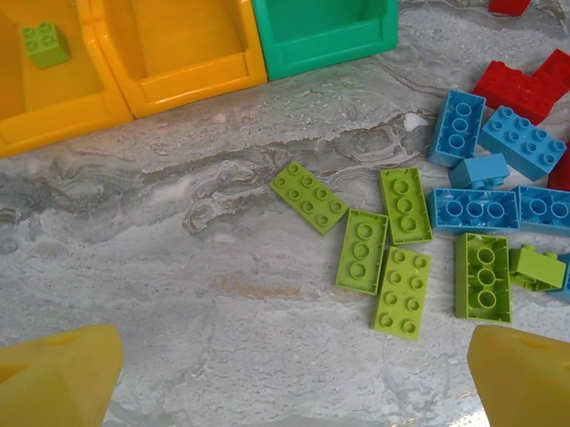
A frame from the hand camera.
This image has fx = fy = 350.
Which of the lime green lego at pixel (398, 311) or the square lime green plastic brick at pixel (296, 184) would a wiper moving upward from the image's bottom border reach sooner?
the lime green lego

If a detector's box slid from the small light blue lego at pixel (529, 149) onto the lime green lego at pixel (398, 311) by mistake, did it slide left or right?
left

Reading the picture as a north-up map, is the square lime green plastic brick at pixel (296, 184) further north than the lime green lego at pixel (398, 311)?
yes

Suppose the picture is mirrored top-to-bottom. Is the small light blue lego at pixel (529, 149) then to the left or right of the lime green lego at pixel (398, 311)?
right

